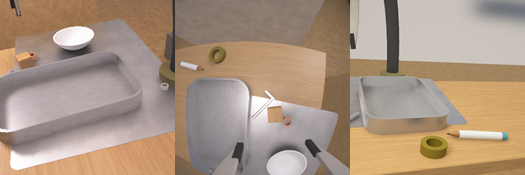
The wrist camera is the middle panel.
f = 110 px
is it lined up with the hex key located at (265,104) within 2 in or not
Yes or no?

Yes.

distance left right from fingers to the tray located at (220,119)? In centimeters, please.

Maybe 14.5 cm to the left.

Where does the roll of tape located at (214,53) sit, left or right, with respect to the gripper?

Left, as far as I can tell.

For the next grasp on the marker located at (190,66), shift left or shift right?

Going by the photo, left.

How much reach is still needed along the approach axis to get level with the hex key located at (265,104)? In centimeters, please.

14.9 cm more.

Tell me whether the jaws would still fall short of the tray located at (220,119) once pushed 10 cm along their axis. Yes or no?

Yes.

